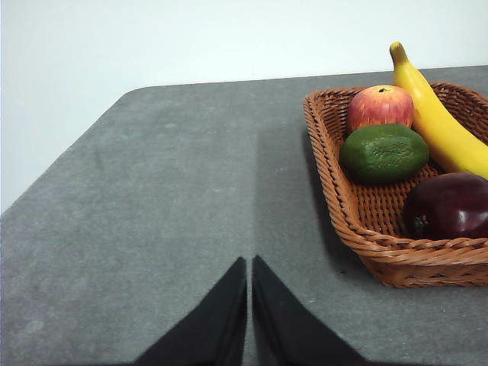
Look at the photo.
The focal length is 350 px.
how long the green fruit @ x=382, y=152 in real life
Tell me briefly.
I'd guess 3.2 inches.

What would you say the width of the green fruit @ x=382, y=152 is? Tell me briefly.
2.1 inches wide.

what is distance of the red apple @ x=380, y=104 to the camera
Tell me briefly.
It's about 14.2 inches away.

